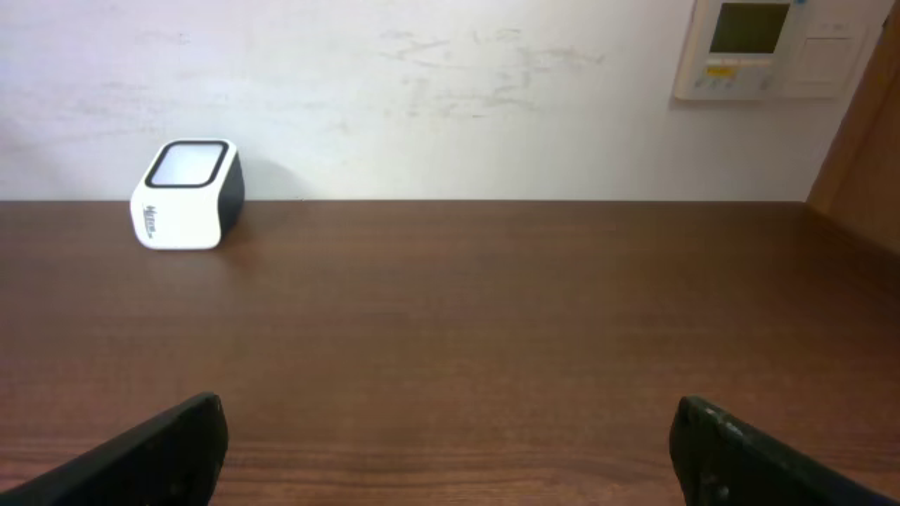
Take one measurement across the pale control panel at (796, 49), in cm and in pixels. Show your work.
True size ≈ 22.7 cm
Opposite edges: (685, 49), (858, 49)
Size in the image = 858 - 685 = 173 px
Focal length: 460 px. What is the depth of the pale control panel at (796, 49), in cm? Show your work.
Depth = focal length * true size / size in the image = 460 * 22.7 / 173 = 60.4 cm
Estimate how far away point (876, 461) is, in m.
0.287
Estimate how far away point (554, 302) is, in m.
0.430
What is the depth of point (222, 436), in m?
0.095
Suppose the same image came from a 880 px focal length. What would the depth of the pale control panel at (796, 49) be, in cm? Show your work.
Depth = focal length * true size / size in the image = 880 * 22.7 / 173 = 115.5 cm
